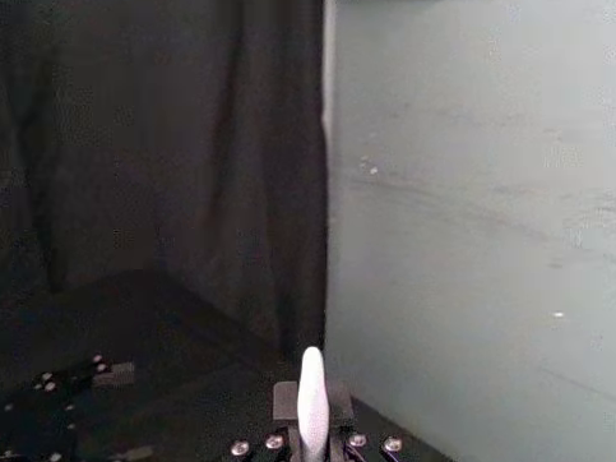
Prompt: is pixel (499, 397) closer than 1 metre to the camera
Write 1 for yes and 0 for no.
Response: 1

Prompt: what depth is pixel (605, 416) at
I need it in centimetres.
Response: Maybe 72 centimetres.

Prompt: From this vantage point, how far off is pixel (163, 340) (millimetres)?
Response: I'd say 693 millimetres.

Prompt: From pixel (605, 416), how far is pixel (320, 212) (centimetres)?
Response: Roughly 52 centimetres.

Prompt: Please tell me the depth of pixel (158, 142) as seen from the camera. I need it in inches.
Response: It's roughly 32 inches from the lens.

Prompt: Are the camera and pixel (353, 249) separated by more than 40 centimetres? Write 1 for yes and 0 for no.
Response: 1

